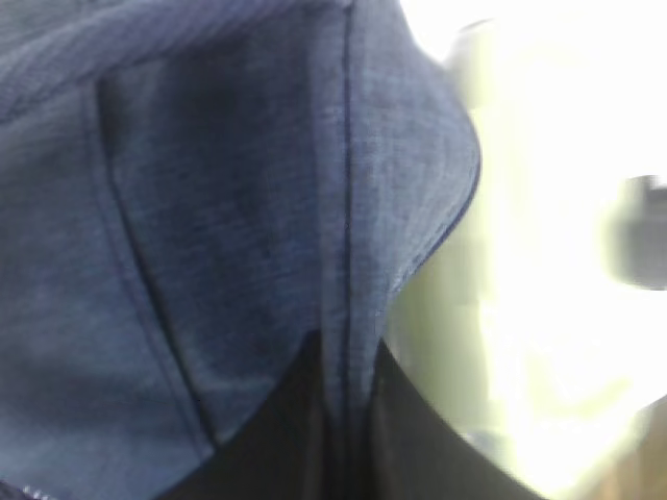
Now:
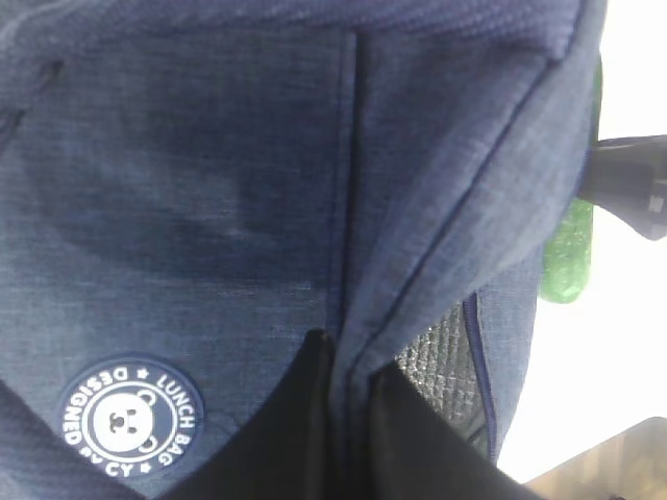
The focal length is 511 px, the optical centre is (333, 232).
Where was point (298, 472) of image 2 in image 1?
on the gripper
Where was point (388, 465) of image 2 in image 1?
on the gripper
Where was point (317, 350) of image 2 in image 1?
on the gripper
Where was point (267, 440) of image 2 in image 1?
on the gripper
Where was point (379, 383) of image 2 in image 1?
on the gripper
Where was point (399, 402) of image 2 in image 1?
on the gripper
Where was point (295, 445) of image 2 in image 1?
on the gripper
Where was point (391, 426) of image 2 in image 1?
on the gripper
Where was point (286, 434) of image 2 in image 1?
on the gripper
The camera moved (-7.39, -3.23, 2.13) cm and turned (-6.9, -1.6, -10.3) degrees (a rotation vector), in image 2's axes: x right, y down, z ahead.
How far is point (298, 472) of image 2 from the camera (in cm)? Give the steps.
Same point in image 1: it moves with the camera, so can't triangulate
Depth ~ 6.7 cm
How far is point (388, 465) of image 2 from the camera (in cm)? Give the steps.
Same point in image 1: it moves with the camera, so can't triangulate
Depth ~ 6.9 cm
